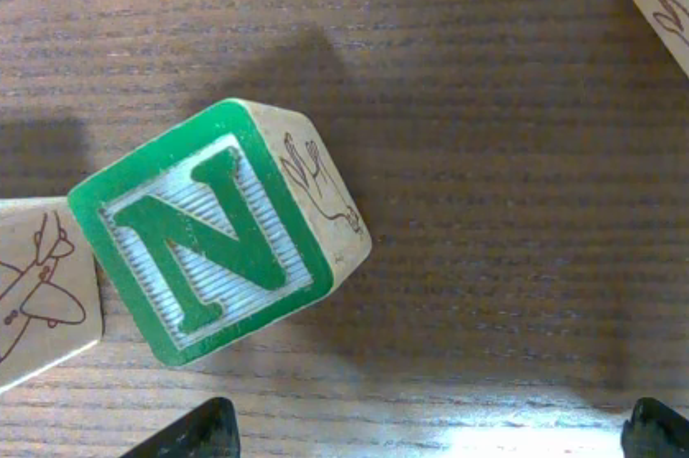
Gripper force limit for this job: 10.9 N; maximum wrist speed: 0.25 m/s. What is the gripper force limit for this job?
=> 10.9 N
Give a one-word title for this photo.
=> Blocks
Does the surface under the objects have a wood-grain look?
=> Yes, the surface is brown with a wood-grain pattern.
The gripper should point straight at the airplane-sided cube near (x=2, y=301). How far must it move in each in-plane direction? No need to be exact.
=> 7 cm to the left and 3 cm up, then it's aligned.
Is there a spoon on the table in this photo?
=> No, there is no spoon in view.
